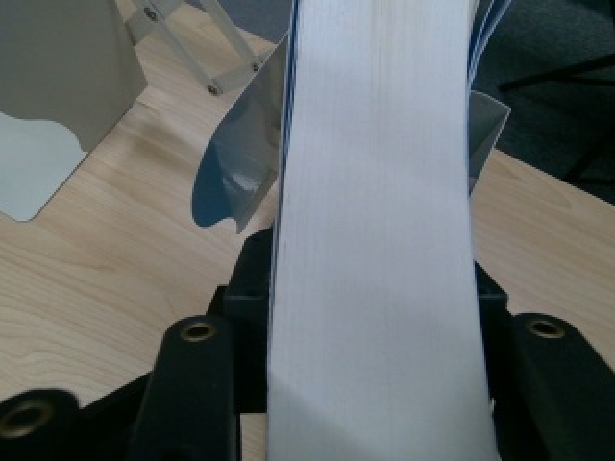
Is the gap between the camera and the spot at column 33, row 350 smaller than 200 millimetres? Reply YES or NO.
NO

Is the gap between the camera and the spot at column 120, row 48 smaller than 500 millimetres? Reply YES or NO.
YES

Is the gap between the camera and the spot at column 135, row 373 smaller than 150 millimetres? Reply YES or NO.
NO

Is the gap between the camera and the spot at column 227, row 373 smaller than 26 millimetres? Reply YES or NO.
NO

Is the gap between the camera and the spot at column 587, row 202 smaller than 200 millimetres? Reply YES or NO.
NO

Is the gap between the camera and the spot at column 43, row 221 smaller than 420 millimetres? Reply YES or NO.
YES

